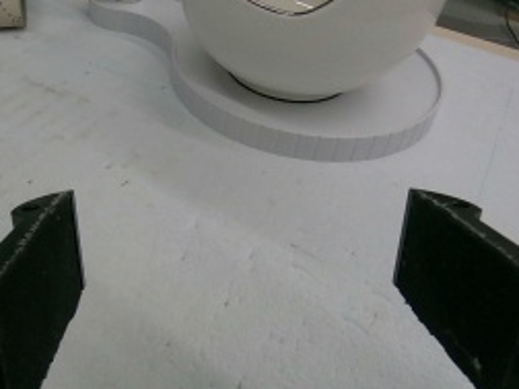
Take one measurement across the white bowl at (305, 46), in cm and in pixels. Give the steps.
Physical span ≈ 10.1 cm
Edge pixels: (204, 48), (414, 48)
Span in the image = 414 − 204 = 210 px
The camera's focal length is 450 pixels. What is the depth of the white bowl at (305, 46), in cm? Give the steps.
Depth = focal length × physical span / span in the image = 450 × 10.1 / 210 = 21.6 cm
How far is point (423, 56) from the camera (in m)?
0.290
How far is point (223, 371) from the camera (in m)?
0.153
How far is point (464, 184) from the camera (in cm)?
23.0
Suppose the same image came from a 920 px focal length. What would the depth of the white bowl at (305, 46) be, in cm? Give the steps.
Depth = focal length × physical span / span in the image = 920 × 10.1 / 210 = 44.2 cm
